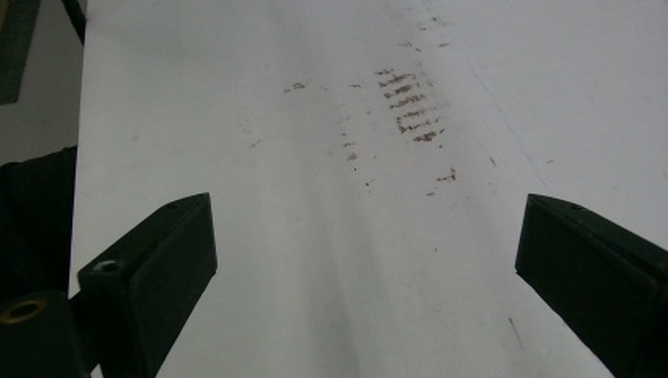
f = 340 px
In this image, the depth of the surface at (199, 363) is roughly one hundred eighty millimetres.
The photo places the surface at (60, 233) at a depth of three hundred thirty millimetres.
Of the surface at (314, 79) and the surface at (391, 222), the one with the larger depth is the surface at (314, 79).
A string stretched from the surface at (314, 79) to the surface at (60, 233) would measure two hundred eighty-nine millimetres.
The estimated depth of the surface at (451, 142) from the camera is two hundred thirty-nine millimetres.
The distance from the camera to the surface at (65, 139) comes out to one thousand forty-three millimetres.
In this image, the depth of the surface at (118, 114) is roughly two hundred fifty-three millimetres.
